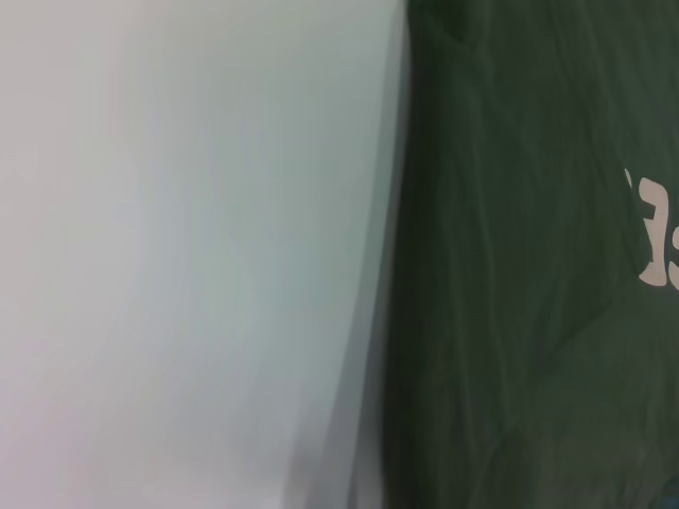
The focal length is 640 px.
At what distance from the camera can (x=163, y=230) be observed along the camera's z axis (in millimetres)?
163

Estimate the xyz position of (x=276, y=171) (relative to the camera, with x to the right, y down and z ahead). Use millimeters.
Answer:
(-16, -25, 183)

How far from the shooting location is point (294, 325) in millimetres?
185

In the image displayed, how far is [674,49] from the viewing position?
35.3 centimetres

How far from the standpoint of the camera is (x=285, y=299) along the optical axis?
18.3 cm

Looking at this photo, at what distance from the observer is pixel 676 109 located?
0.351 m

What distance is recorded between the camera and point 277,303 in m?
0.181

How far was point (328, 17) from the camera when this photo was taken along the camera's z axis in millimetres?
197

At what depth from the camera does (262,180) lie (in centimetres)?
18.0

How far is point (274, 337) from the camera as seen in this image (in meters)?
0.180
